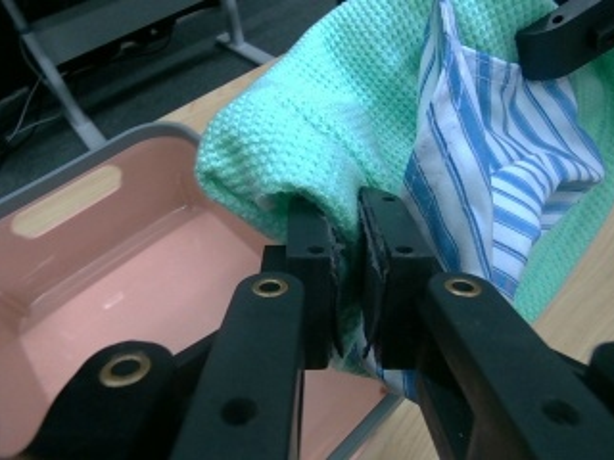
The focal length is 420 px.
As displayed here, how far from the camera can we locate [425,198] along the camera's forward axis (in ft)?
0.349

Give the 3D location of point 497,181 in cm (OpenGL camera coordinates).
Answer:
(5.1, 1.3, -11.1)

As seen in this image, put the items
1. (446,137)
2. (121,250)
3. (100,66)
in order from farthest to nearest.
(100,66) > (121,250) > (446,137)

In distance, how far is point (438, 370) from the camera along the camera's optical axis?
0.076m

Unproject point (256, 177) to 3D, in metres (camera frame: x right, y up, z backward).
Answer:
(-0.012, 0.013, -0.101)

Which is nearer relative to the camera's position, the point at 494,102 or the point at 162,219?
the point at 494,102

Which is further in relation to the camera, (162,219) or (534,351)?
(162,219)

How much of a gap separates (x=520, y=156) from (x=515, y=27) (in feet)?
0.125

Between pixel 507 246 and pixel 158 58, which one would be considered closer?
pixel 507 246

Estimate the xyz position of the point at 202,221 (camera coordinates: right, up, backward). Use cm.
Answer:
(-9.1, 0.8, -36.6)

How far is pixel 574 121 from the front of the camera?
13.7 centimetres

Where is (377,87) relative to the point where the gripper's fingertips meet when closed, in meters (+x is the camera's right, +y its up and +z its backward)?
(0.010, 0.051, -0.013)

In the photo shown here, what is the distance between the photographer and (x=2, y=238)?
291mm

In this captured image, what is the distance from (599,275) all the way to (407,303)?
294 mm

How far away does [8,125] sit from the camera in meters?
1.660

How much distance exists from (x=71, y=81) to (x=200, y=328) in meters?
1.952

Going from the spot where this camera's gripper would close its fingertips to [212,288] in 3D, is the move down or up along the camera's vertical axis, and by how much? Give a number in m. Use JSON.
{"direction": "down", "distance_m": 0.038}

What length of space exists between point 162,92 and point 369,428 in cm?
182.2

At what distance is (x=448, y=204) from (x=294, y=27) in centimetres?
211.8

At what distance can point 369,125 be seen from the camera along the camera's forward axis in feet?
0.403

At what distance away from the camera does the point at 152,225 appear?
364 millimetres

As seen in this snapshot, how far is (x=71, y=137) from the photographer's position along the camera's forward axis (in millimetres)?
1641

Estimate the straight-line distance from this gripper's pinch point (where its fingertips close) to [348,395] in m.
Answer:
0.174

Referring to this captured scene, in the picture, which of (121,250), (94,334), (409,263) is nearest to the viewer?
(409,263)

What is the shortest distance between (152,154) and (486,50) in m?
0.275

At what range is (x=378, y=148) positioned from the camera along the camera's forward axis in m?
0.123

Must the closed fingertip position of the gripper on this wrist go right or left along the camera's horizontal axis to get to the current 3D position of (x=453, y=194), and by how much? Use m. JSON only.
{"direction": "right", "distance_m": 0.025}
